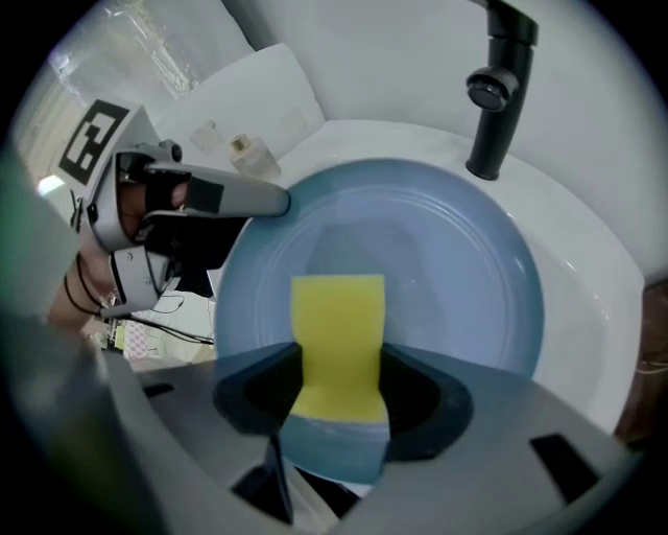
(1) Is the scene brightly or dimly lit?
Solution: brightly
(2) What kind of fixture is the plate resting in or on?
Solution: a white sink
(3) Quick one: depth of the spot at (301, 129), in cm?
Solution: 29.7 cm
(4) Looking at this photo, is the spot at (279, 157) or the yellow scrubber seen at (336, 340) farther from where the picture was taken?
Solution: The spot at (279, 157)
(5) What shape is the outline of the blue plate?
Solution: round
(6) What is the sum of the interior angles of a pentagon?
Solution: 540 degrees
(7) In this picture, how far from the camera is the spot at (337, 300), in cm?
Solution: 9.4 cm
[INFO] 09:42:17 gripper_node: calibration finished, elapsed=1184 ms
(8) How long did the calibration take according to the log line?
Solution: The calibration took 1184 ms.
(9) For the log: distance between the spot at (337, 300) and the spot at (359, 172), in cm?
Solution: 10.3 cm
